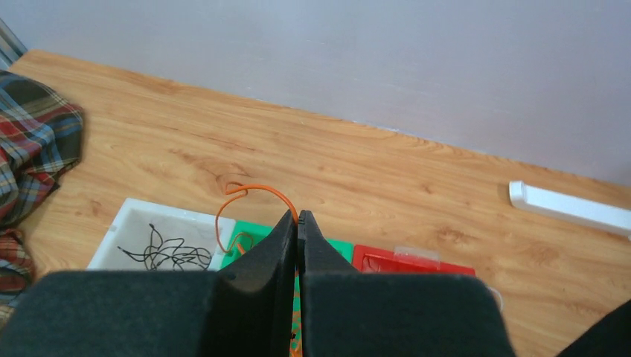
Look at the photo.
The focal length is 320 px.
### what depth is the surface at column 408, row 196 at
43.7 cm

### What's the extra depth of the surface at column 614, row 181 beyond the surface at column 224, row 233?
14.4 cm

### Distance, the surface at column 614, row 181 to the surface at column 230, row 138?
56.6 cm

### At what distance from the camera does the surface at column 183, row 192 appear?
42.7 cm

